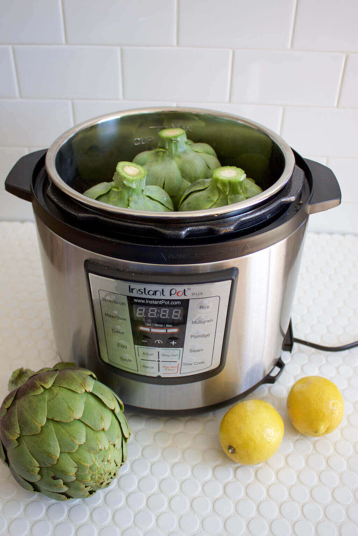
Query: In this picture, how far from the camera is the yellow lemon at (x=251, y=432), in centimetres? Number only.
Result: 62.9
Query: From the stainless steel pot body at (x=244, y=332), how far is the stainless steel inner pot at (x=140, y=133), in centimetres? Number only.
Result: 28.0
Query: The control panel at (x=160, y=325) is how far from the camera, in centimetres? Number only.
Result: 60.0
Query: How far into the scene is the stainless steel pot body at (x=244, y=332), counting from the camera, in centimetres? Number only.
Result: 63.1
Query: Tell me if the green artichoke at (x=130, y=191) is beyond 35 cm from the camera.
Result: Yes
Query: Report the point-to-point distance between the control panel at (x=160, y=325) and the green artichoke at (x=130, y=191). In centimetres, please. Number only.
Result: 13.1
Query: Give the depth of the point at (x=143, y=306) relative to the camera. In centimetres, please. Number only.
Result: 58.8
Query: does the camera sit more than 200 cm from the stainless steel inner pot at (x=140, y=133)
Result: No
